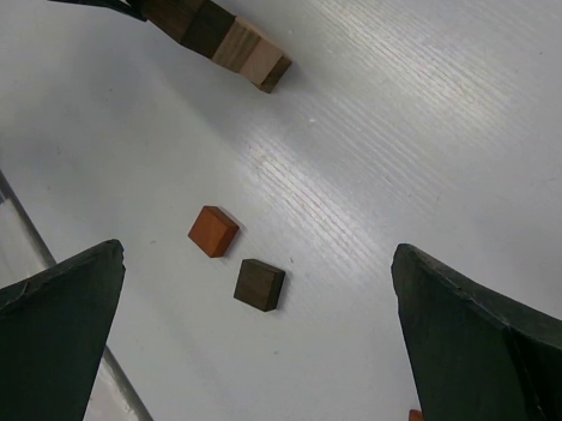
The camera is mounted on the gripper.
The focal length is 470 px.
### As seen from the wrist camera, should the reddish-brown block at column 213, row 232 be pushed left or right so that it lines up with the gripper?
Right.

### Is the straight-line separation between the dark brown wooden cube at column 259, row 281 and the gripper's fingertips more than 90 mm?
Yes.

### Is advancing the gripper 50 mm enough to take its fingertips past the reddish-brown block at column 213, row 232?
No.

